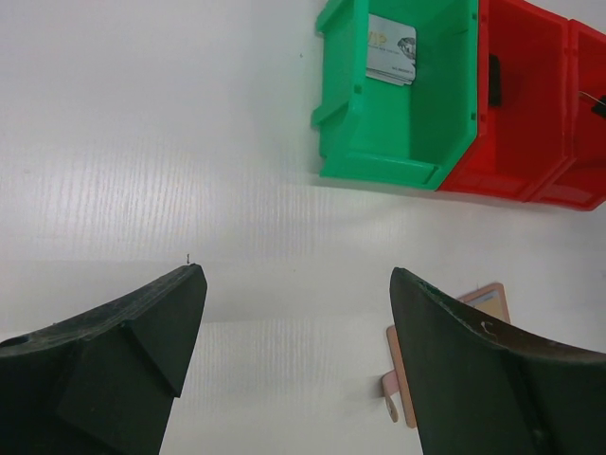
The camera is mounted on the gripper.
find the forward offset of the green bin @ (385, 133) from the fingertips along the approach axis 8.8 in
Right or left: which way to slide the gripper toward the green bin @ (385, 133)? Right
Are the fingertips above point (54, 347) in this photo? Yes
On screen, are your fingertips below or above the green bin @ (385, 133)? Below
